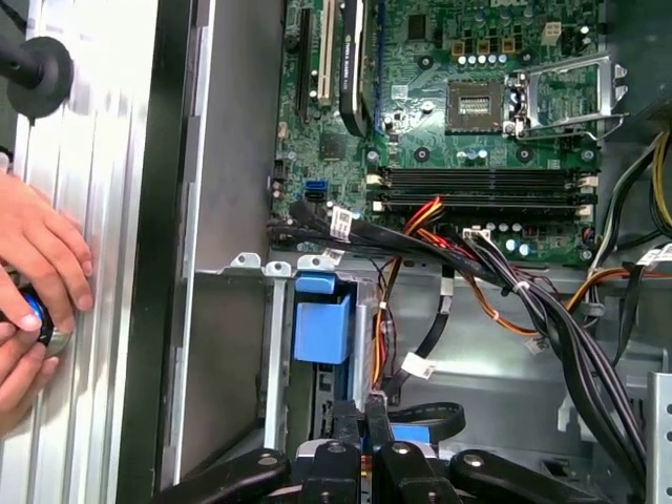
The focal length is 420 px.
What distance is the spot at <596, 119> from the camera at?
A. 409 mm
B. 190 mm
C. 279 mm
D. 602 mm
-> C
How far does the camera sit from the spot at <386, 315>?
A. 459 mm
B. 272 mm
-> B
What is the distance between the camera and the spot at <29, 71>?
A. 190 mm
B. 1787 mm
C. 847 mm
D. 402 mm
-> D
260 mm — is the spot at <347, 167> closer than that to the camera?
A. Yes
B. No
-> B
In this picture, how far from the camera is the spot at <19, 235>?
A. 363 mm
B. 633 mm
-> A
Please compute the straight-line distance between the spot at <596, 119> and the spot at <19, 235>.
A. 275 mm
B. 468 mm
-> B
